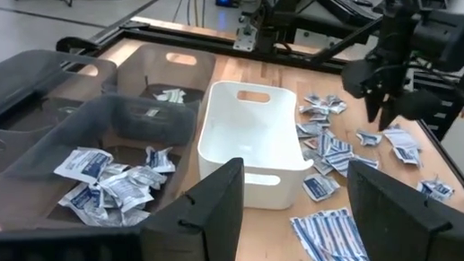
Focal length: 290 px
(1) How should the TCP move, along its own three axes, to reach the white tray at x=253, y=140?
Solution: Left 4.0 centimetres / down 11.9 centimetres / forward 29.9 centimetres.
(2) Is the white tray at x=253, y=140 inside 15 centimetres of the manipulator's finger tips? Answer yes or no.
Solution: No.
